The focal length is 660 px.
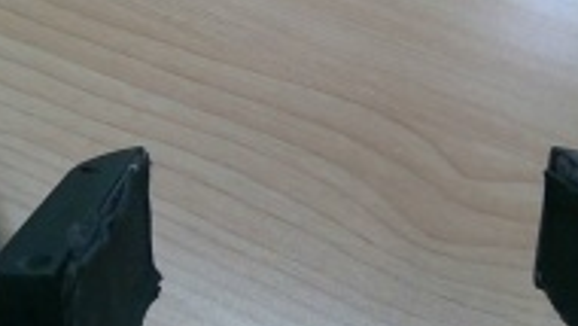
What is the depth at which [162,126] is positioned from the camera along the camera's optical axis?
0.213 metres

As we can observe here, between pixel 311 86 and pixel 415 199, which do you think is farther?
pixel 311 86

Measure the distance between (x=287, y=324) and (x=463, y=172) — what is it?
0.243 ft

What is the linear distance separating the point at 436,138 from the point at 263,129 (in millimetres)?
56

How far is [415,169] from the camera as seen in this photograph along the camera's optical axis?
0.674 ft

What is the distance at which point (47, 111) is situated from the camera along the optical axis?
0.705 ft

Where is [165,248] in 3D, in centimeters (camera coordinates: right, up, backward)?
(-3.5, -2.4, -18.7)

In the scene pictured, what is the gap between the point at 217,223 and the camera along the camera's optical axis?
193mm

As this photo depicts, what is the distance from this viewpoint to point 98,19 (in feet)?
0.789

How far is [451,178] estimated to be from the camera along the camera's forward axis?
0.669 feet

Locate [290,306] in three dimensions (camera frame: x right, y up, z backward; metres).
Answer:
(0.000, -0.038, -0.178)

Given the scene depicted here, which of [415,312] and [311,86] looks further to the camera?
[311,86]

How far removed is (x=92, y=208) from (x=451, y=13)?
0.197 meters

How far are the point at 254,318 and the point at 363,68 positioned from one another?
0.098 meters

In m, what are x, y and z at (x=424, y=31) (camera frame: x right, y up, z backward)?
(0.049, 0.048, -0.241)

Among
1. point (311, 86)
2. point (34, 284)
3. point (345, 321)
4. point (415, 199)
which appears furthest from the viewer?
point (311, 86)

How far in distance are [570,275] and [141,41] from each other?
179 millimetres

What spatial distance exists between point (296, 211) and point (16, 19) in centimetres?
12.9

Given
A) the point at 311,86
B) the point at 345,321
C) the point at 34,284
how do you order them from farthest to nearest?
the point at 311,86 > the point at 345,321 > the point at 34,284

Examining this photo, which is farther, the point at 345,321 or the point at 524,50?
the point at 524,50

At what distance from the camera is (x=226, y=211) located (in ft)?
0.639

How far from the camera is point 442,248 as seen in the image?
0.190 metres

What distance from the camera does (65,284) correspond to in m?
0.068
